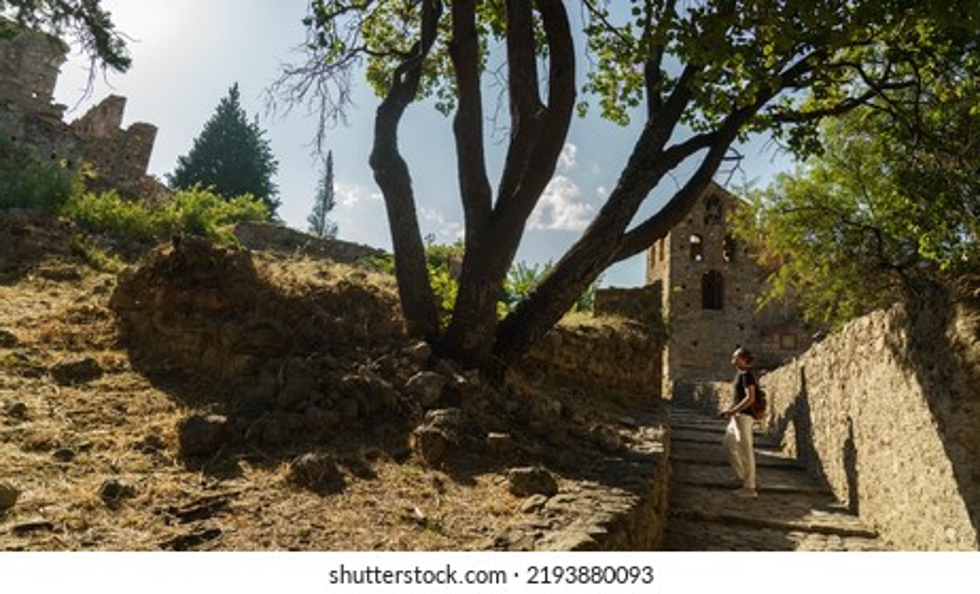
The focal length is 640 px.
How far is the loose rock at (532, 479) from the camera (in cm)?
412.9
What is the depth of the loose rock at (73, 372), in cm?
485.9
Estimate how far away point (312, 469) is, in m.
3.852
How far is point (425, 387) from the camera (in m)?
5.160
